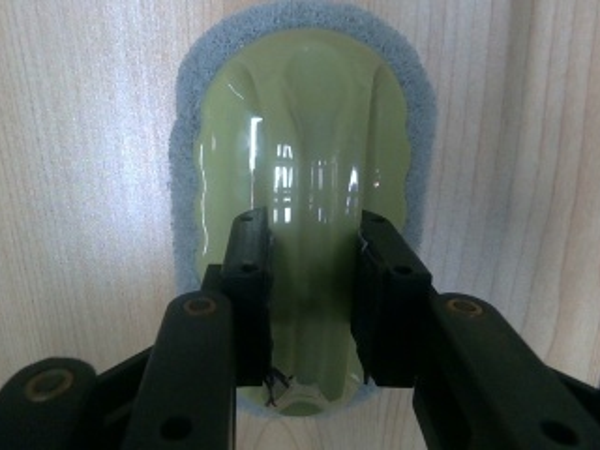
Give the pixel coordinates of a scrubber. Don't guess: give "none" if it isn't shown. (302, 132)
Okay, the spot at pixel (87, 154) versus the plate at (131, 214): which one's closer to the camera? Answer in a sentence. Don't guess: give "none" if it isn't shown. none
